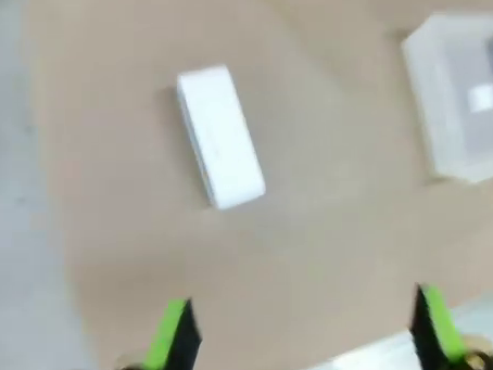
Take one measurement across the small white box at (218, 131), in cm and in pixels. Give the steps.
Physical size ≈ 13.4 cm
Edges: (199, 70), (241, 203)
Size in the image = √((241 - 199)² + (203 - 70)²) = 139 px
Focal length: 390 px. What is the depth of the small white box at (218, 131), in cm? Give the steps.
Depth = focal length × physical size / size in the image = 390 × 13.4 / 139 = 37.6 cm
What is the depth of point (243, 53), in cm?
44.4
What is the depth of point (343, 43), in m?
0.48
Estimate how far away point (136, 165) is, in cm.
41.4
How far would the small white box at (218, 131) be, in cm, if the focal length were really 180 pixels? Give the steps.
Depth = focal length × physical size / size in the image = 180 × 13.4 / 139 = 17.4 cm
